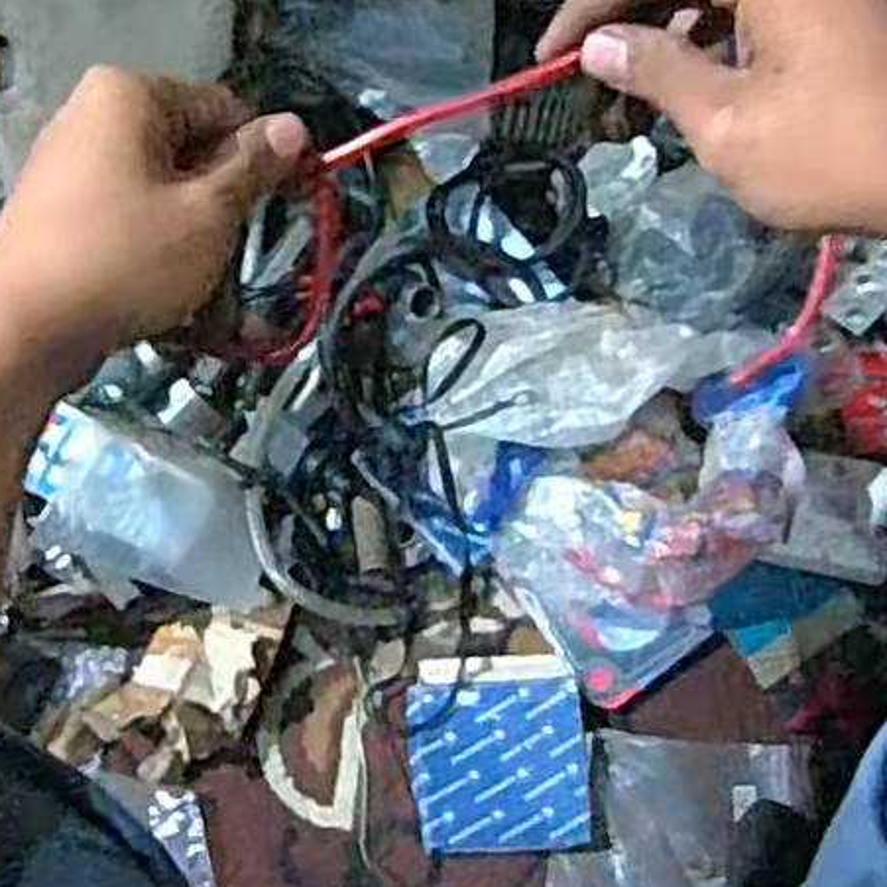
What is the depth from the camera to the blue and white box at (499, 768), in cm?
78.1
